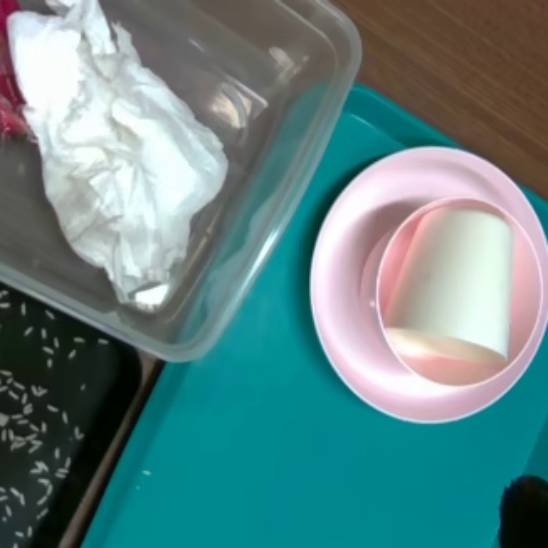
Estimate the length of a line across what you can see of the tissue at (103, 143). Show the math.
Actual size ~ 14.1 cm
Opposite edges: (9, 32), (187, 242)
Apparent size = sqrt((187 - 9)**2 + (242 - 32)**2) = 275 px
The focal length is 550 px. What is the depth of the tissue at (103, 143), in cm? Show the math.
Depth = focal length * actual size / apparent size = 550 * 14.1 / 275 = 28.2 cm
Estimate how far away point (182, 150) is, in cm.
31.1
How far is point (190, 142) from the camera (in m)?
0.310
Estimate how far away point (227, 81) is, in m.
0.346
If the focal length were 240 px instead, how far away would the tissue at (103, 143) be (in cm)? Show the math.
Depth = focal length * actual size / apparent size = 240 * 14.1 / 275 = 12.3 cm
